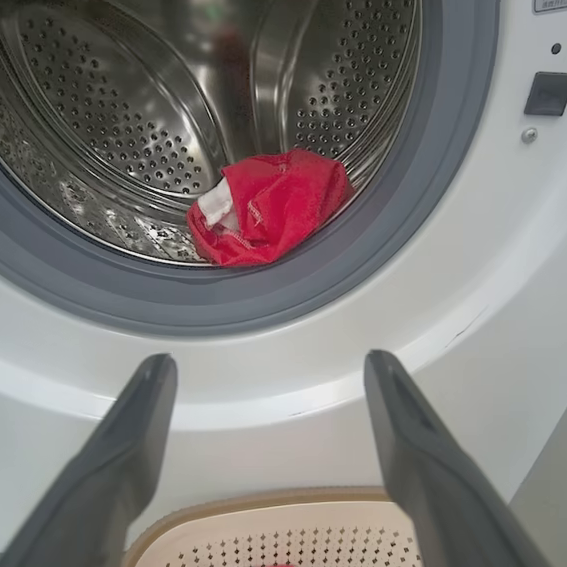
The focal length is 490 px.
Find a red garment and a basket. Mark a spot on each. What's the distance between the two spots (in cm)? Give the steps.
Red garment: pixel (270, 205), depth ≈ 37.9 cm
Basket: pixel (270, 538), depth ≈ 44.8 cm
Difference in the image plane ≈ 29.8 cm
Depth difference = 44.8 - 37.9 = 6.9 cm
Distance = sqrt(difference in the image plane^2 + depth difference^2) = sqrt(29.8^2 + 6.9^2) = 30.6 cm
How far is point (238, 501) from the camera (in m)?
0.422
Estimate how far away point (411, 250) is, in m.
0.322
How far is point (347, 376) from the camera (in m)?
0.377
